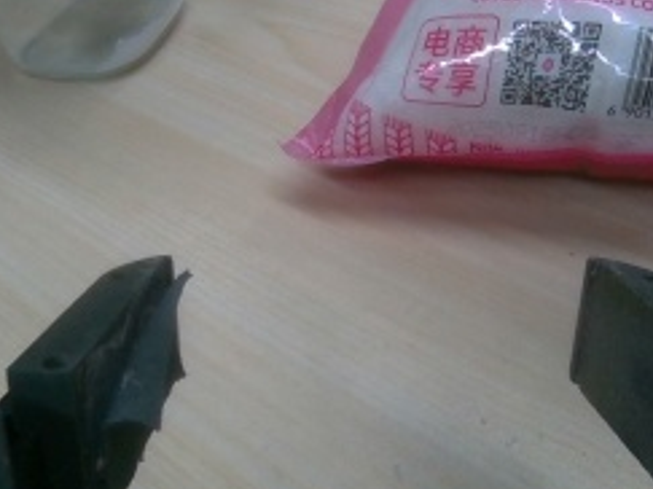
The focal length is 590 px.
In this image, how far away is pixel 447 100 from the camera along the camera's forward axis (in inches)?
6.32

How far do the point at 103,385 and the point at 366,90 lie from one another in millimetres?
127

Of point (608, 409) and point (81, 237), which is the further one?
point (81, 237)

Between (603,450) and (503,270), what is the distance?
0.172 ft

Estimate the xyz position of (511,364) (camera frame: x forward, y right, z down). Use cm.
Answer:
(14.6, 4.6, 3.0)

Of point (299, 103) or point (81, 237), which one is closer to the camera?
point (81, 237)

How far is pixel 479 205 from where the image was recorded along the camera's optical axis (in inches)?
7.00

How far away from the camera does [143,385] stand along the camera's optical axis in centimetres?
7.8

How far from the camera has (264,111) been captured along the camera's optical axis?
21.8 cm

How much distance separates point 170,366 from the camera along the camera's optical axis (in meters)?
0.088

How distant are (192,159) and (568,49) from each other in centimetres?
12.5

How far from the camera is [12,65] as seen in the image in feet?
0.859

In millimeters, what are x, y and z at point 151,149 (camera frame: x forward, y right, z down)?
(214, -64, -35)

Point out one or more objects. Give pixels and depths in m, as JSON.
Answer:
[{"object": "pink bag", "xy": [584, 49], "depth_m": 0.144}]

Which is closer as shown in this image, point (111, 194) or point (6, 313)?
point (6, 313)

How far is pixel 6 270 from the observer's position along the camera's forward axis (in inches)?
7.35

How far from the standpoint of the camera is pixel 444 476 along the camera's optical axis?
0.432ft

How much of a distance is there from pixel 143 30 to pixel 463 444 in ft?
0.693
